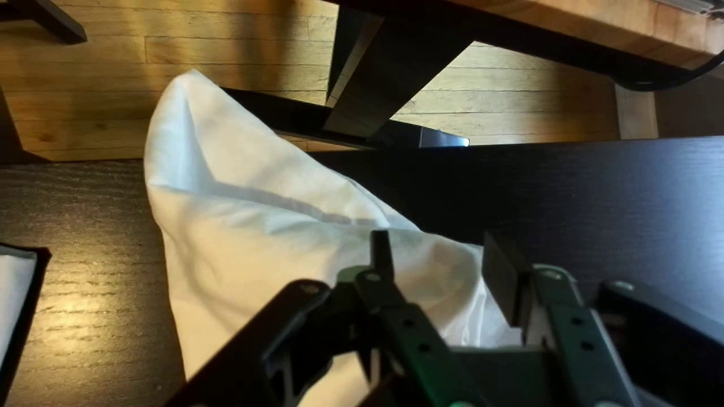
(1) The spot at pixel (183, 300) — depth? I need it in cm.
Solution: Somewhere near 22.4 centimetres.
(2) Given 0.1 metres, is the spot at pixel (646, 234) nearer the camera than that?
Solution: no
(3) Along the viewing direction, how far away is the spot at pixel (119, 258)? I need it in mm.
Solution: Maybe 240 millimetres.
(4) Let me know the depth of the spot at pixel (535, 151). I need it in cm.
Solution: About 30.7 centimetres.
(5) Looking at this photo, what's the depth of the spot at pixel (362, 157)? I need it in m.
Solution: 0.277 metres, roughly.
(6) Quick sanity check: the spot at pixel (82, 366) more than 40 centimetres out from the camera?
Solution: no
